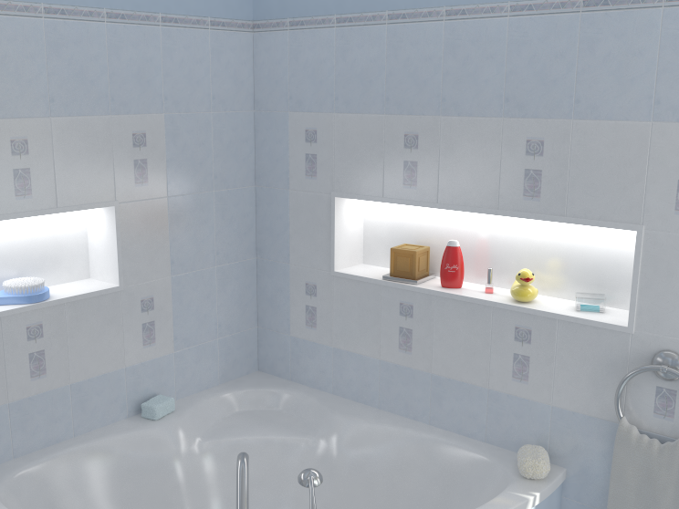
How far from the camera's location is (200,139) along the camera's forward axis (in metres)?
3.38

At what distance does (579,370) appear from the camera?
280 cm

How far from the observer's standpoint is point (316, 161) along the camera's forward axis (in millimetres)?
3417

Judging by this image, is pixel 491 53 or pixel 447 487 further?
pixel 447 487

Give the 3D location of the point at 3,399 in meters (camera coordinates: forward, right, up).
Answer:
(2.83, -1.20, -0.52)

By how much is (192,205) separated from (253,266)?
0.48 metres

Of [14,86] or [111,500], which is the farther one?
[111,500]

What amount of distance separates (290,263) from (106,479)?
1201 millimetres

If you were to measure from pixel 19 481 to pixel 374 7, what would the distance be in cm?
217

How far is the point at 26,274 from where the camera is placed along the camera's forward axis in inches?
120

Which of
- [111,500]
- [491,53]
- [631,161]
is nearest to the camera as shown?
[631,161]

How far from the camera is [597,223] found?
8.80 feet

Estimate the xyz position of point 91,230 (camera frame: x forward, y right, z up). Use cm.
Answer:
(321, -99, 10)

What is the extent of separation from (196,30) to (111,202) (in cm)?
80

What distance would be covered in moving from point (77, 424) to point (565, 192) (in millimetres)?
2002

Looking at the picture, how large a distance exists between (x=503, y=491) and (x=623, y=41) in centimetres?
150

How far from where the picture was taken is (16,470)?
2.82 m

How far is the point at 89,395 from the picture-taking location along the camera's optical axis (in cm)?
312

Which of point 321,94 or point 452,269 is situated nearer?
point 452,269

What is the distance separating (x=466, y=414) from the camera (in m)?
3.13

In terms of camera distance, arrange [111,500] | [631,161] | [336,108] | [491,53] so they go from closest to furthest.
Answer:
[631,161] < [491,53] < [111,500] < [336,108]

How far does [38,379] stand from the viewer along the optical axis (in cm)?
293

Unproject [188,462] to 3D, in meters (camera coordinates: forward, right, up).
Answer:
(3.20, -0.60, -0.84)
